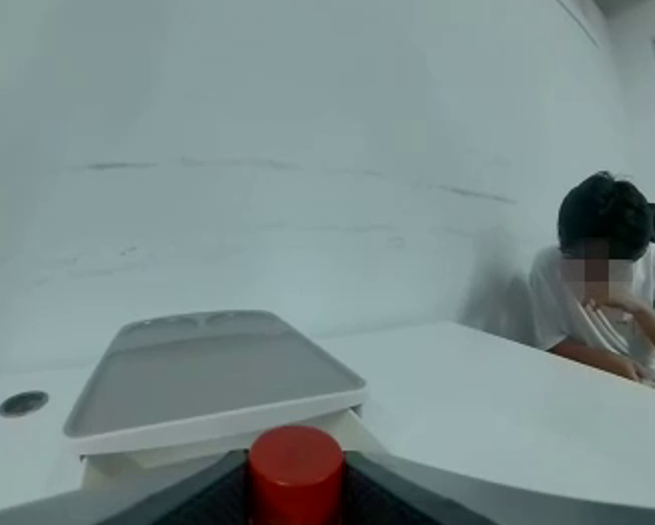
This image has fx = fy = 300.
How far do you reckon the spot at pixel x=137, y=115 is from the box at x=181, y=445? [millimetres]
I'd say 467 mm.
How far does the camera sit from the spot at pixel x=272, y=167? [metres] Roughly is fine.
Somewhere near 0.50 m.
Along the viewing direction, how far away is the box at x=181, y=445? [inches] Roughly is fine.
The camera is 5 in from the box at x=181, y=445.
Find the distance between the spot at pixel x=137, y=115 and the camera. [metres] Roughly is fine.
0.40 m from the camera.
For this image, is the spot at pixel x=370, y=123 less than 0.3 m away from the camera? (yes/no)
no
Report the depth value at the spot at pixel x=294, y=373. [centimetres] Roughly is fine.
Roughly 21 cm from the viewpoint.
